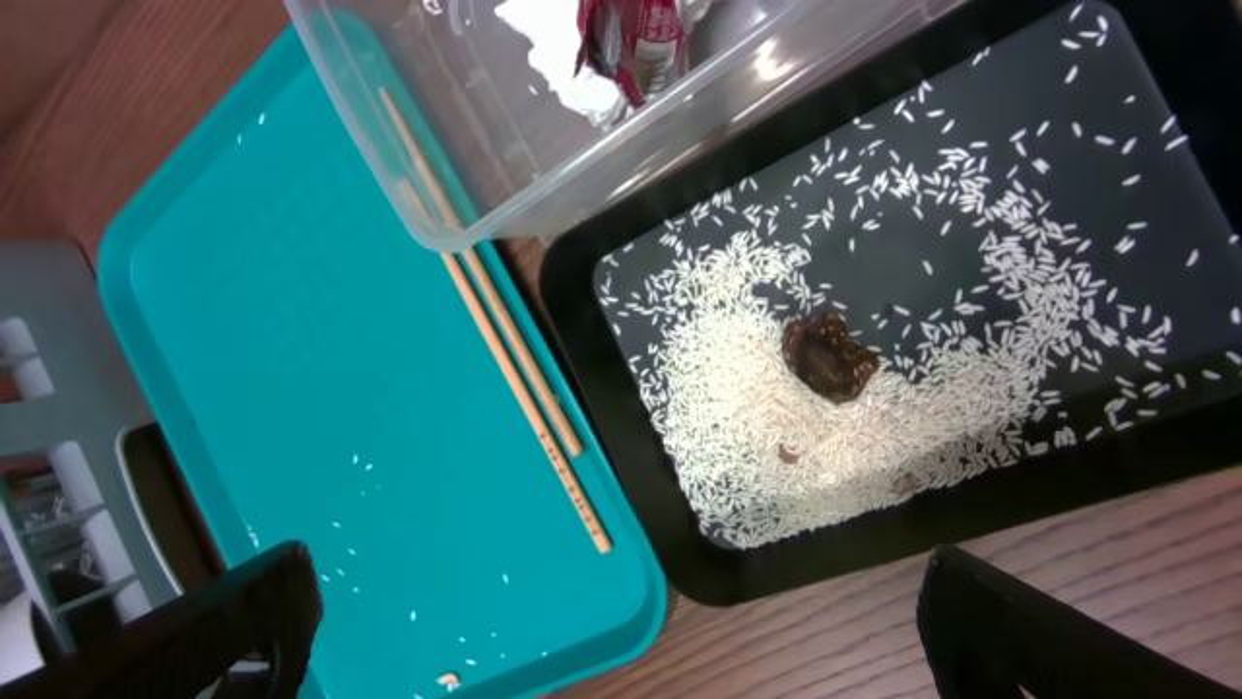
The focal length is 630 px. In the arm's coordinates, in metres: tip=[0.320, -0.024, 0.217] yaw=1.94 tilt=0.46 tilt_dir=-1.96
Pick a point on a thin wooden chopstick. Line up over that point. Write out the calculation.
Thin wooden chopstick: pixel (493, 299)
Where the gripper would land: (775, 370)
Error right in the image ≈ -0.152 m
Error up in the image ≈ 0.031 m
Image right, in the arm's axes = (cos(yaw), sin(yaw)) = (cos(1.94), sin(1.94)) = (-0.361, 0.933)
Image up, in the arm's axes = (-sin(yaw), cos(yaw)) = (-0.933, -0.361)
Move = error right * image right + error up * image up = -0.152 * (-0.361, 0.933) + 0.031 * (-0.933, -0.361) = (0.026, -0.153) m
Target = tip + move = (0.320, -0.024) + (0.026, -0.153) = (0.346, -0.177) m
Length of the move = sqrt(0.026^2 + (-0.153)^2) = 0.155 m
Lined up already (within 0.02 m)? 0.155 >= 0.02, so no
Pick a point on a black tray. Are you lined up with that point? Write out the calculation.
Black tray: pixel (1188, 35)
Where the gripper would land: (775, 370)
Error right in the image ≈ 0.144 m
Error up in the image ≈ 0.134 m
Image right, in the arm's axes = (cos(yaw), sin(yaw)) = (cos(1.94), sin(1.94)) = (-0.361, 0.933)
Image up, in the arm's axes = (-sin(yaw), cos(yaw)) = (-0.933, -0.361)
Move = error right * image right + error up * image up = 0.144 * (-0.361, 0.933) + 0.134 * (-0.933, -0.361) = (-0.177, 0.086) m
Target = tip + move = (0.320, -0.024) + (-0.177, 0.086) = (0.143, 0.062) m
Length of the move = sqrt((-0.177)^2 + 0.086^2) = 0.197 m
Lined up (within 0.02 m)? 0.197 >= 0.02, so no
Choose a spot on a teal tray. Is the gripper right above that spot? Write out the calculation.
Teal tray: pixel (342, 420)
Where the gripper would land: (775, 370)
Error right in the image ≈ -0.270 m
Error up in the image ≈ -0.049 m
Image right, in the arm's axes = (cos(yaw), sin(yaw)) = (cos(1.94), sin(1.94)) = (-0.361, 0.933)
Image up, in the arm's axes = (-sin(yaw), cos(yaw)) = (-0.933, -0.361)
Move = error right * image right + error up * image up = -0.270 * (-0.361, 0.933) + (-0.049) * (-0.933, -0.361) = (0.143, -0.234) m
Target = tip + move = (0.320, -0.024) + (0.143, -0.234) = (0.463, -0.258) m
Length of the move = sqrt(0.143^2 + (-0.234)^2) = 0.274 m
Lined up (within 0.02 m)? 0.274 >= 0.02, so no
